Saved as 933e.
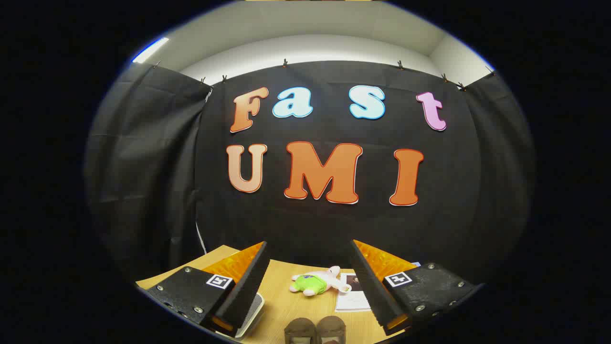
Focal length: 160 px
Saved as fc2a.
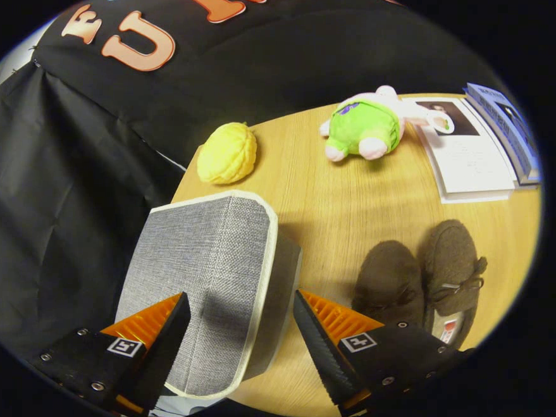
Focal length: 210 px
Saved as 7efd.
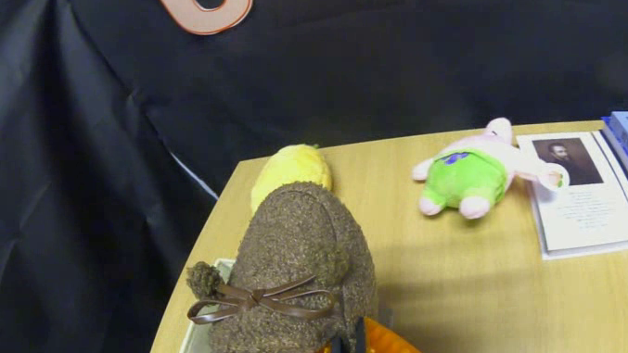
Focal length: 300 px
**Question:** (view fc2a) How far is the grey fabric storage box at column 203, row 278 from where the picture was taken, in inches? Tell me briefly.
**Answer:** Estimated at 5.8 inches.

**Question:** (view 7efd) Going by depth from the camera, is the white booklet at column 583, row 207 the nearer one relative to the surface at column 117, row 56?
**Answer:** Yes.

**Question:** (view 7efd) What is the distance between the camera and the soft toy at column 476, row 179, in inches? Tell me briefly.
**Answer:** It's roughly 13.8 inches from the lens.

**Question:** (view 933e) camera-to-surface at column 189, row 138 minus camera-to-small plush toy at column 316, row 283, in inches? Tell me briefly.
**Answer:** Roughly 15.9 inches farther from the camera.

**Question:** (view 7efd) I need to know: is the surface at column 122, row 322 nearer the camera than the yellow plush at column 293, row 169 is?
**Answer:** No.

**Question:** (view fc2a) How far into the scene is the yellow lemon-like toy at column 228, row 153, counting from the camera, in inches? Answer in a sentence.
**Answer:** The camera is 16.5 inches from the yellow lemon-like toy at column 228, row 153.

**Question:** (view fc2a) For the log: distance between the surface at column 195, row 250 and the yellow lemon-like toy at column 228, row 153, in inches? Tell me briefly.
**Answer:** About 12.2 inches apart.

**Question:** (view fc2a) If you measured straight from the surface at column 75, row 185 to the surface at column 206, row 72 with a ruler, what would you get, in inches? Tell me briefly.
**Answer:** About 27.2 inches.

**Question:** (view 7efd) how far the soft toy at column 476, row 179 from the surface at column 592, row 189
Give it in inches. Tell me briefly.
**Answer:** About 8.2 inches, straight-line.

